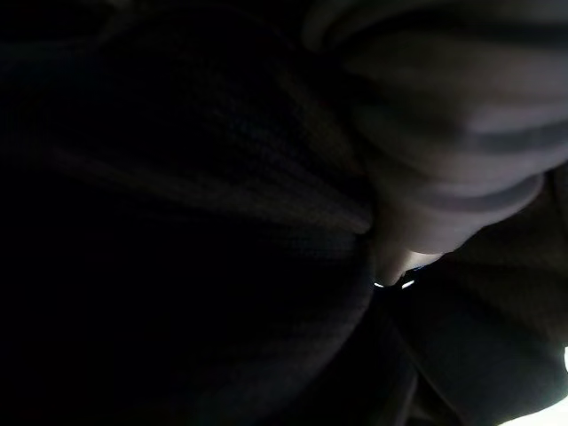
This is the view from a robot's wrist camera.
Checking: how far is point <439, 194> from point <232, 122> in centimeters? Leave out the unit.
4.9
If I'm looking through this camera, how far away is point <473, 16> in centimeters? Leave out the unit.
4.4
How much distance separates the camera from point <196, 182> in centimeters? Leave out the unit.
5.0
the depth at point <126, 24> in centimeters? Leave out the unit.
5.7
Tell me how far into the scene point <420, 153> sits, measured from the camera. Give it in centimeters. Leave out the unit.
6.1
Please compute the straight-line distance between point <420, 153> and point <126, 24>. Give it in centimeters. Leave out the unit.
6.7
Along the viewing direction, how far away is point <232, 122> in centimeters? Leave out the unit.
5.3
